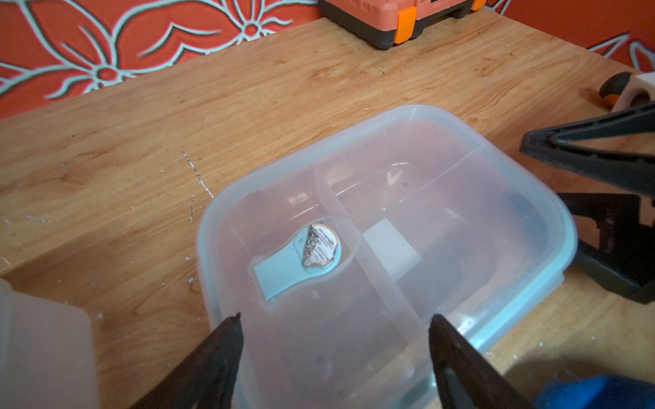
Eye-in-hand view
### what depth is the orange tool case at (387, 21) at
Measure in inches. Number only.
12.7

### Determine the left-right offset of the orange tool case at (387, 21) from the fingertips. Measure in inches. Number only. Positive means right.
3.1

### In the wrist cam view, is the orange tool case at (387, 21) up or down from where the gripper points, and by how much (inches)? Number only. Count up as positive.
5.9

